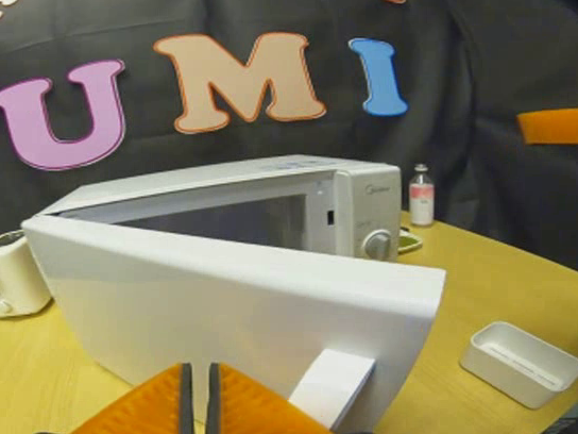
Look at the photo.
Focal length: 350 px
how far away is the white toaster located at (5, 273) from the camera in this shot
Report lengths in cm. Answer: 40
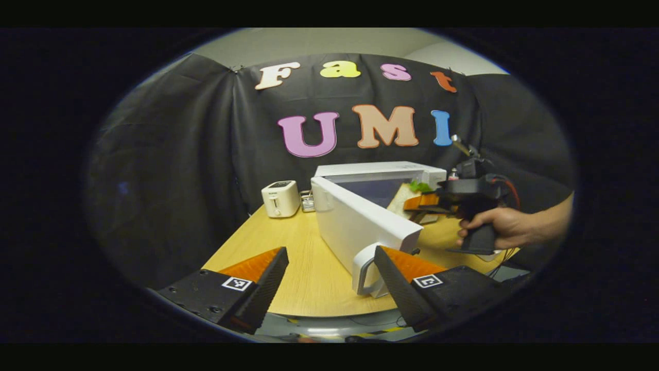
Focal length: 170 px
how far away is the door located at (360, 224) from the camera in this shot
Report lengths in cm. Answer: 23
